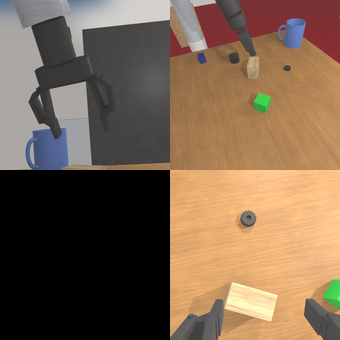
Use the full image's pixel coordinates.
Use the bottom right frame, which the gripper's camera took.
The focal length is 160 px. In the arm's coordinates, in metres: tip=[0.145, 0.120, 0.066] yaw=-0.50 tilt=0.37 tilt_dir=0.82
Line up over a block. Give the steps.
Block: at (250, 301)
Where the gripper would land: (253, 301)
Gap right in the image: about -0.004 m
Gap up in the image: about 0.000 m
Image right, in the arm's axes = (cos(yaw), sin(yaw)) = (cos(-0.50), sin(-0.50)) = (0.878, -0.479)
Image up, in the arm's axes = (-sin(yaw), cos(yaw)) = (0.479, 0.878)
Move = gap right * image right + gap up * image up = -0.004 * (0.878, -0.479) + 0.000 * (0.479, 0.878) = (-0.004, 0.002) m
Target = tip + move = (0.145, 0.120) + (-0.004, 0.002) = (0.141, 0.122) m
Length of the move = sqrt((-0.004)^2 + 0.002^2) = 0.004 m
Lined up to begin with (within 0.02 m)? 0.004 < 0.02, so yes
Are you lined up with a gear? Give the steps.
Gear: at (249, 215)
Where the gripper would land: (253, 301)
Gap right in the image: about 0.004 m
Gap up in the image: about 0.140 m
Image right, in the arm's axes = (cos(yaw), sin(yaw)) = (cos(-0.50), sin(-0.50)) = (0.878, -0.479)
Image up, in the arm's axes = (-sin(yaw), cos(yaw)) = (0.479, 0.878)
Move = gap right * image right + gap up * image up = 0.004 * (0.878, -0.479) + 0.140 * (0.479, 0.878) = (0.071, 0.121) m
Target = tip + move = (0.145, 0.120) + (0.071, 0.121) = (0.216, 0.241) m
Length of the move = sqrt(0.071^2 + 0.121^2) = 0.140 m
Lined up (within 0.02 m)? 0.140 >= 0.02, so no
